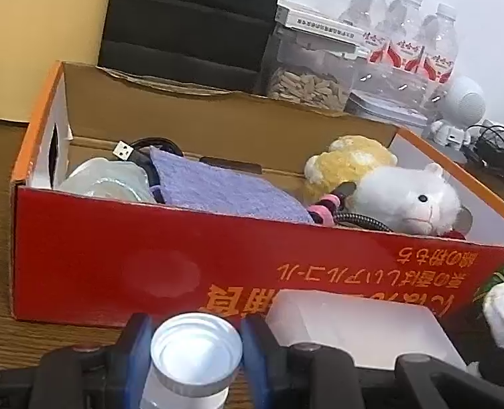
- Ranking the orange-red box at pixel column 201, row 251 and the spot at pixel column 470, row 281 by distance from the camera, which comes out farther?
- the spot at pixel column 470, row 281
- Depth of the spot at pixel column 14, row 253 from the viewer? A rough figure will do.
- 19 centimeters
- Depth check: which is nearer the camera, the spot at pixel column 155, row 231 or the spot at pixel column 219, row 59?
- the spot at pixel column 155, row 231
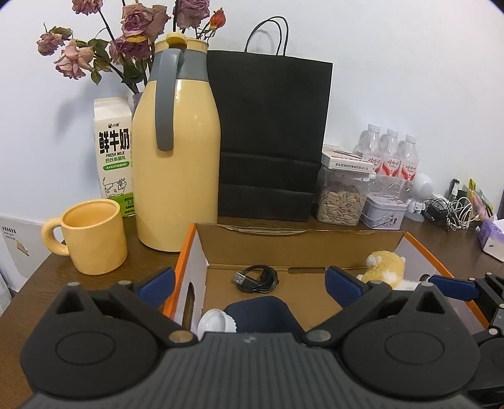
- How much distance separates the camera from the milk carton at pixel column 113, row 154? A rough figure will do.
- 36 centimeters
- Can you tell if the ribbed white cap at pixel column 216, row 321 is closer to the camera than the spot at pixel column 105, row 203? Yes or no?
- yes
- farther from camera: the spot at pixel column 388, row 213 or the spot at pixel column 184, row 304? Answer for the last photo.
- the spot at pixel column 388, row 213
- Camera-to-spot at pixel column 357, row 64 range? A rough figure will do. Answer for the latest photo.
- 45 centimeters
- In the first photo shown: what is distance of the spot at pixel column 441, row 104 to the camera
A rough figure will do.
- 75 centimeters
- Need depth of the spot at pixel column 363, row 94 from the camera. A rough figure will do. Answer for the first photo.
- 67 centimeters
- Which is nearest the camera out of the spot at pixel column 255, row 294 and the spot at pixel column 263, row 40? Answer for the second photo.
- the spot at pixel column 255, row 294
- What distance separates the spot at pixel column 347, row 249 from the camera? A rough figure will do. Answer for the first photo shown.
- 23 centimeters
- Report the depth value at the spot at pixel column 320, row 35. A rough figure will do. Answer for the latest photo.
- 42 centimeters
